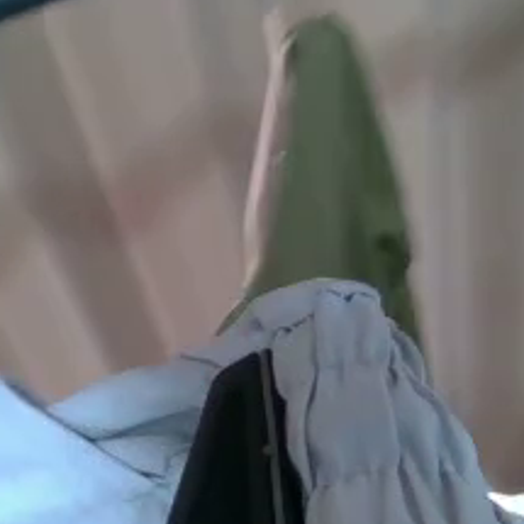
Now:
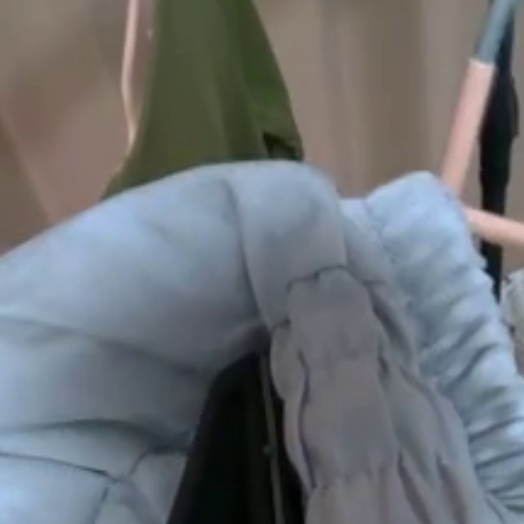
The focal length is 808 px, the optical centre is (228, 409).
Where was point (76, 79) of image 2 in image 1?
[186, 171]
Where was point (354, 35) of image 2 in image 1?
[462, 132]
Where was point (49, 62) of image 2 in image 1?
[162, 155]
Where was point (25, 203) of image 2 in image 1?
[126, 285]
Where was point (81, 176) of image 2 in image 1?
[183, 262]
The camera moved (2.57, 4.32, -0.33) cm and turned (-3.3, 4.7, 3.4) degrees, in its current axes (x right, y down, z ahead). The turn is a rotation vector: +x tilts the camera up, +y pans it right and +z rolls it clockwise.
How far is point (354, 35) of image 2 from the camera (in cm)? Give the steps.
In image 1: (462, 132)
Lens distortion: small
With the camera's turn undone = (462, 132) rotated by (3.3, -4.7, -3.4) degrees = (378, 73)
Disparity in y = 73 - 35 = 38 px
Pixels from centre = 73 - 409 = -336 px
Depth = (focal length · move down - pixels from centre · move ahead) / disparity = (808 · 4.32 - (-336) · (-0.33)) / 38 = (3490.56 - 110.88) / 38 = 3379.68 / 38 = 88.9 cm
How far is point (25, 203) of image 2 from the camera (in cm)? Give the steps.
In image 1: (126, 285)
Lens distortion: small
With the camera's turn undone = (126, 285) rotated by (3.3, -4.7, -3.4) degrees = (48, 243)
Disparity in y = 243 - 203 = 40 px
Pixels from centre = 243 - 409 = -166 px
Depth = (focal length · move down - pixels from centre · move ahead) / disparity = (808 · 4.32 - (-166) · (-0.33)) / 40 = (3490.56 - 54.78) / 40 = 3435.78 / 40 = 85.9 cm
